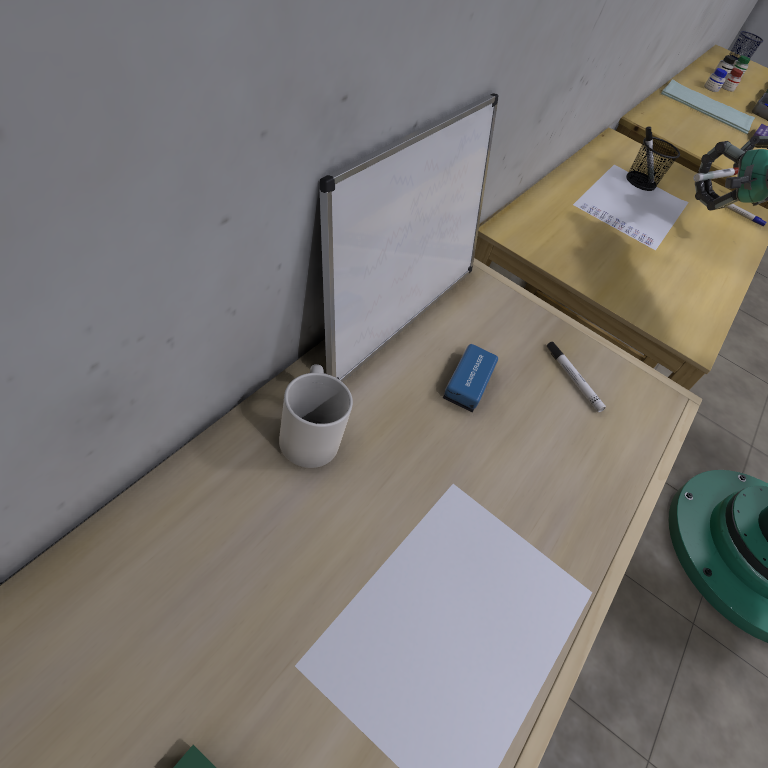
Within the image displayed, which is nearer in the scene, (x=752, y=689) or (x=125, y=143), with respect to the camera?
(x=125, y=143)

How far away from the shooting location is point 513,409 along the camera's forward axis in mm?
890

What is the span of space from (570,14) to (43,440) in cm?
97.6

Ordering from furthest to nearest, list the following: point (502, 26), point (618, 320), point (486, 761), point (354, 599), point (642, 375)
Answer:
point (618, 320)
point (642, 375)
point (502, 26)
point (354, 599)
point (486, 761)

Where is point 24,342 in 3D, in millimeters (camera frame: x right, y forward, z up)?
(-265, 442, 31)

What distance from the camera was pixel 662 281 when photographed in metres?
1.26

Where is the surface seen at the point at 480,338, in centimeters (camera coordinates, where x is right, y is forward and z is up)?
(15.6, 97.5, 7.4)

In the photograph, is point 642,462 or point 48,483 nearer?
point 48,483

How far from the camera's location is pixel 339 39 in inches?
21.00

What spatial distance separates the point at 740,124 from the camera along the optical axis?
6.394 ft

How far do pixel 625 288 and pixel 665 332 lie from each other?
125 millimetres

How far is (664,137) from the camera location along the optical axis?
176.0 centimetres

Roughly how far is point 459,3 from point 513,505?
0.60 metres

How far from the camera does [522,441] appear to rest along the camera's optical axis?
853mm

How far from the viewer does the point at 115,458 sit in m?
0.63

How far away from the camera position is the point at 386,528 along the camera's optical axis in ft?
2.36

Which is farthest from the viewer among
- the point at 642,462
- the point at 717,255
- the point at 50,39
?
the point at 717,255

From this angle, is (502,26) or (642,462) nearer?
(502,26)

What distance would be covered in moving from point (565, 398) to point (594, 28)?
2.305ft

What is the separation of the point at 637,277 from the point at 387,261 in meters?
0.68

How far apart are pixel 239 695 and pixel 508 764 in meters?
0.27

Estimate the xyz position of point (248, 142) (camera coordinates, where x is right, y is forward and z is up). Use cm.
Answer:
(-11.6, 51.5, 20.7)

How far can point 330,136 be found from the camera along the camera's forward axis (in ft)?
2.00
